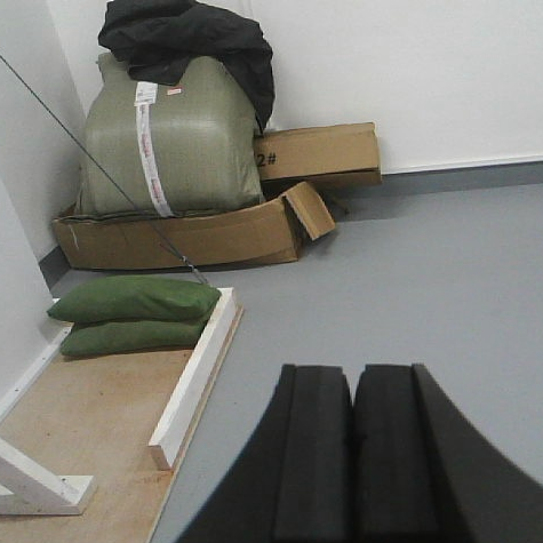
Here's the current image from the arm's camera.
Q1. Which side, left or right, should the arm veer to avoid clipping the black garment at (156, 34)?
A1. Right

Q2. With 12 o'clock as straight ahead, which is closer to the direction of the green sack for a viewer at the camera looking where it looks: 9 o'clock or 3 o'clock?
A2. 9 o'clock

Q3. In a horizontally flipped, selfie-style version of this photo, is the green sack on the left or right?
A3. Right

